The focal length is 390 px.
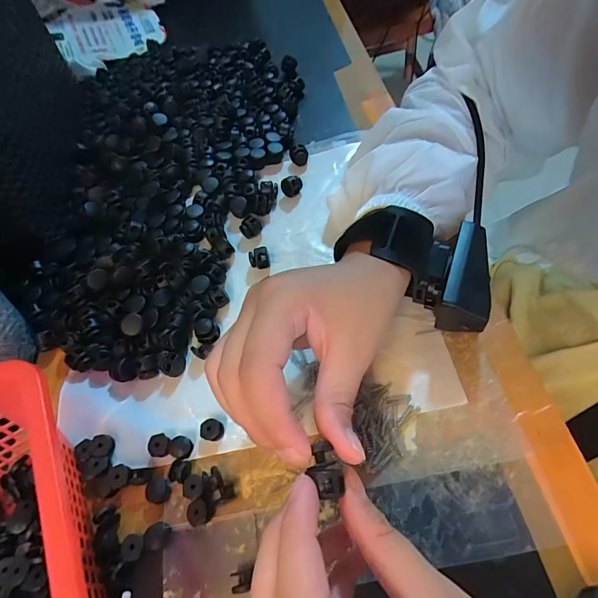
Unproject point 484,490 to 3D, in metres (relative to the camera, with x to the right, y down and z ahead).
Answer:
(0.103, 0.106, 0.215)

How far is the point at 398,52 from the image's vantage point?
1641mm

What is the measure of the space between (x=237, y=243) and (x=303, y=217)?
0.062 m

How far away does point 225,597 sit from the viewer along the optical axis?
20.9 cm

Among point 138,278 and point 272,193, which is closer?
point 138,278

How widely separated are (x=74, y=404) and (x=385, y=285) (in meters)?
0.230

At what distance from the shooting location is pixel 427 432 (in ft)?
0.768

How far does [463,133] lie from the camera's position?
281 millimetres

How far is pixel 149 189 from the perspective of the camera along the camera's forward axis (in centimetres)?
34.8

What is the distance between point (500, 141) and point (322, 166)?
15.3 cm

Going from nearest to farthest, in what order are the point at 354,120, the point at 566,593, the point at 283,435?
the point at 283,435 → the point at 566,593 → the point at 354,120

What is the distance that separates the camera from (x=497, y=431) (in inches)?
8.95

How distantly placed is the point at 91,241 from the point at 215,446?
8.59 inches

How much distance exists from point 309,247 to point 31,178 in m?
0.248

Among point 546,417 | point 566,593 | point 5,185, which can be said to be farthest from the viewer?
point 5,185

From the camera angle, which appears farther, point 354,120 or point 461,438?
point 354,120

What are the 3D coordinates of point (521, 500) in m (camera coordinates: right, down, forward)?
(0.121, 0.110, 0.211)

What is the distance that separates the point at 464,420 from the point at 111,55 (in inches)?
24.59

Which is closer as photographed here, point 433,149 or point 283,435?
point 283,435

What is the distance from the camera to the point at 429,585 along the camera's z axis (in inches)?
5.60

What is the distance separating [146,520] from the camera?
234mm

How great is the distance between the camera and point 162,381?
10.90 inches

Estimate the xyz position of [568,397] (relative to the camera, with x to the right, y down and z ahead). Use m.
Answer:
(0.233, 0.085, 0.334)
